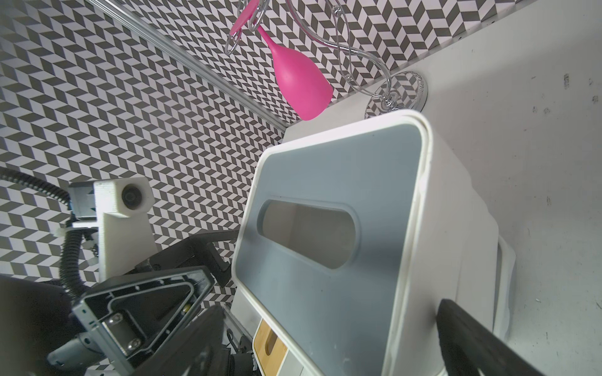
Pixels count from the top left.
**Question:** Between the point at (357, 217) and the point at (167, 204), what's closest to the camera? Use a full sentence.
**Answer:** For the point at (357, 217) versus the point at (167, 204), closer to the camera is the point at (357, 217).

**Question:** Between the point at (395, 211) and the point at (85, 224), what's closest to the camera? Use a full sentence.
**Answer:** For the point at (395, 211) versus the point at (85, 224), closer to the camera is the point at (395, 211).

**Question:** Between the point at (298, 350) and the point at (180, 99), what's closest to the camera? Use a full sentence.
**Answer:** For the point at (298, 350) versus the point at (180, 99), closer to the camera is the point at (298, 350).

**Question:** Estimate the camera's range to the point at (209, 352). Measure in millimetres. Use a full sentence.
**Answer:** The camera sees the point at (209, 352) at a depth of 87 millimetres.

